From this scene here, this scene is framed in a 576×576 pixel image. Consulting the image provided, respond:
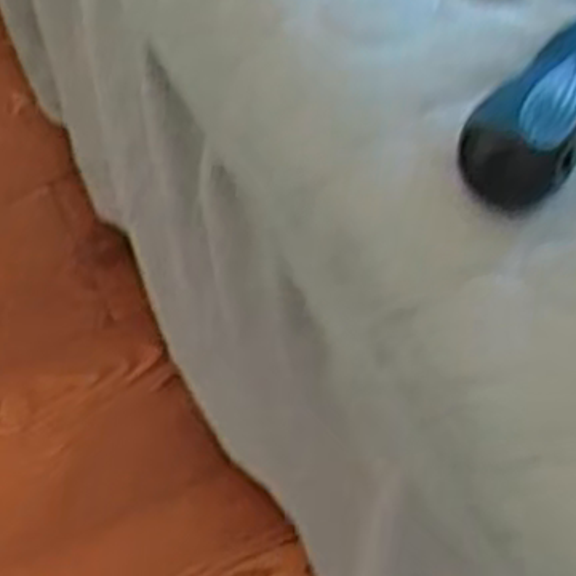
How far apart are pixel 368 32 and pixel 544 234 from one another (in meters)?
0.103

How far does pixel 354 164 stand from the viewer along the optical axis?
1.245 feet

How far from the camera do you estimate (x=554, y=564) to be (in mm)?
314

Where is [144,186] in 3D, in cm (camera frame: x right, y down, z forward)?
(-7.5, -5.3, 62.1)

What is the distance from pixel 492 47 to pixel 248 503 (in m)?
0.456

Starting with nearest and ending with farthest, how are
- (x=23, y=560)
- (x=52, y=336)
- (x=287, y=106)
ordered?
(x=287, y=106)
(x=23, y=560)
(x=52, y=336)

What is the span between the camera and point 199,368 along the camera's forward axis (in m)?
0.719

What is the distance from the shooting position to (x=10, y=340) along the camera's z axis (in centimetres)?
88.4

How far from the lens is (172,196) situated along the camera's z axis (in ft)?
1.932

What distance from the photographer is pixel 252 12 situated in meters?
0.416

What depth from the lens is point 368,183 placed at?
375mm

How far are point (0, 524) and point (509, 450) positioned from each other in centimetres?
55.4

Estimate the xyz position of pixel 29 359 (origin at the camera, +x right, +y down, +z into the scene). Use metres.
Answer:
(-0.192, 0.053, 0.871)

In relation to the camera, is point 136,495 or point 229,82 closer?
point 229,82

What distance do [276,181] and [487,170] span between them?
9.3cm

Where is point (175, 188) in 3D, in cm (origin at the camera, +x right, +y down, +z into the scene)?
(-5.5, -4.9, 57.6)

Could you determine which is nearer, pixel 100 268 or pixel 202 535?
pixel 202 535

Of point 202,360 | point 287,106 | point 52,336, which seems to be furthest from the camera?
point 52,336

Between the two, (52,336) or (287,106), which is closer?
(287,106)

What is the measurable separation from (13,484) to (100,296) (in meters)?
0.161

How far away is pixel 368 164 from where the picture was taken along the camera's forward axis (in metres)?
0.377

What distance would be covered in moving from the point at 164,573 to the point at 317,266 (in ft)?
1.387

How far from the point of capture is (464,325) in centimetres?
34.3
